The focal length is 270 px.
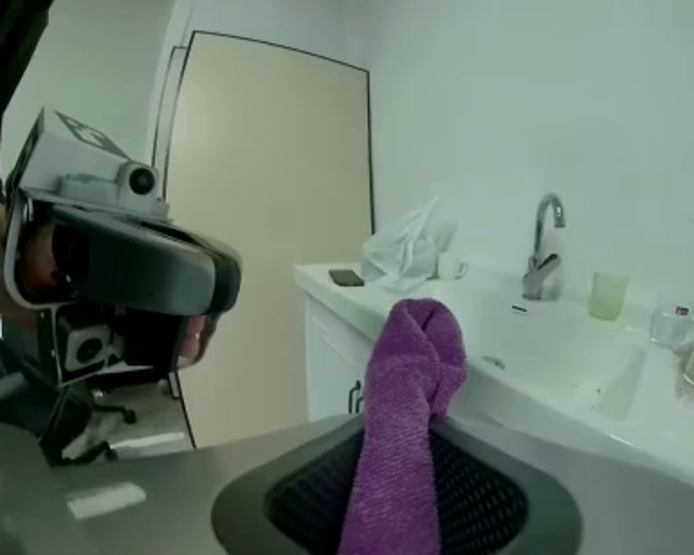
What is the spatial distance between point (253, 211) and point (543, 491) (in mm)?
1214

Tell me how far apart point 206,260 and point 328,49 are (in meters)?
1.928

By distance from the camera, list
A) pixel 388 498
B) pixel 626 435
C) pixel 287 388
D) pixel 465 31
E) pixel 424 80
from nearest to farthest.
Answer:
1. pixel 388 498
2. pixel 626 435
3. pixel 465 31
4. pixel 424 80
5. pixel 287 388

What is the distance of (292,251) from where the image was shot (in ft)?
3.932

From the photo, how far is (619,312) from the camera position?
0.393 m

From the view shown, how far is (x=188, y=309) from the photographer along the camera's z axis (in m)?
0.102

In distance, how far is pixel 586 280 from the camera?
0.503 m

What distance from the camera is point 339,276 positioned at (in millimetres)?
777

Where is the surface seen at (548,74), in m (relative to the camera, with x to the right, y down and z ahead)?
(0.523, -0.579, 0.515)

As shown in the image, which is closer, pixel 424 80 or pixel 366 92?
pixel 424 80

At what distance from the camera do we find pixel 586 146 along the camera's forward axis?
0.466m

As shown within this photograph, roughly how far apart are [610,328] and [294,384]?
1.166 metres

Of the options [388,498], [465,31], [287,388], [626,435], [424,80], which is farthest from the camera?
[287,388]

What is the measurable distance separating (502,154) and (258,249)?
0.972 m

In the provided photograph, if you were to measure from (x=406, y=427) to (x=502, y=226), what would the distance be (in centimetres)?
79.5

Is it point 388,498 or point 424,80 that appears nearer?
point 388,498

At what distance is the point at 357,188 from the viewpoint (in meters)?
1.322

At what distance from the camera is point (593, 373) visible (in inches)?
14.48

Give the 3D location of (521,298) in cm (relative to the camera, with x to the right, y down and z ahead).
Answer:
(43.3, 5.2, 58.6)

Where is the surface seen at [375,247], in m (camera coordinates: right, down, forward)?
(0.083, -0.088, 0.802)

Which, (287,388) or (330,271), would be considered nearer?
(330,271)

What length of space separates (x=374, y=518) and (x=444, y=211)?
964mm

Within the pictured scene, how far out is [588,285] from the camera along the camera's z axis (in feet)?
1.633
